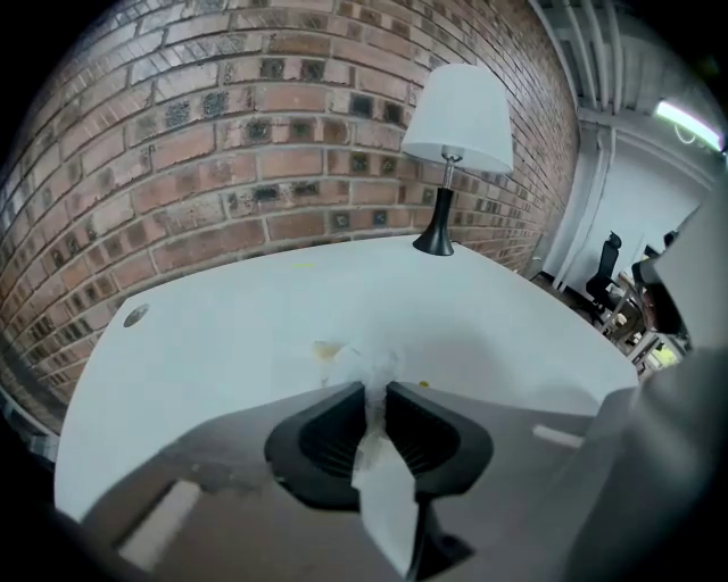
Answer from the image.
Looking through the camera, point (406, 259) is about 317mm away.
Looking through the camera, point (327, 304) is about 202mm away.
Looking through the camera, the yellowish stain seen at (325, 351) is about 150mm away.
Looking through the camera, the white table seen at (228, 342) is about 143mm away.
